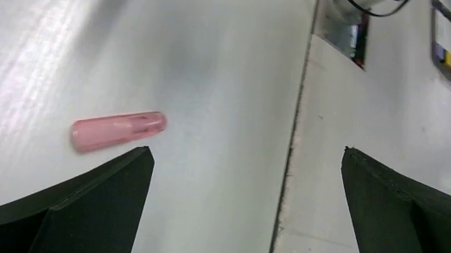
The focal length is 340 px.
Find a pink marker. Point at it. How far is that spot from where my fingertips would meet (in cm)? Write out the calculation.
Where the fingertips would meet: pixel (243, 155), depth: about 14.9 cm
Pink marker: pixel (117, 130), depth: about 30.6 cm
Ahead = object depth - fingertip depth = 30.6 - 14.9 = 15.7 cm
Right of the fingertips: about -12.1 cm
Down from the fingertips: about -0.3 cm
Distance = sqrt(ahead^2 + right^2 + down^2) = sqrt(15.7^2 + (-12.1)^2 + (-0.3)^2) = 19.8 cm
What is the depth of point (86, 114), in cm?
30.1
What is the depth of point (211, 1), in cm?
40.6
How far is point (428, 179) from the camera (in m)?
0.647
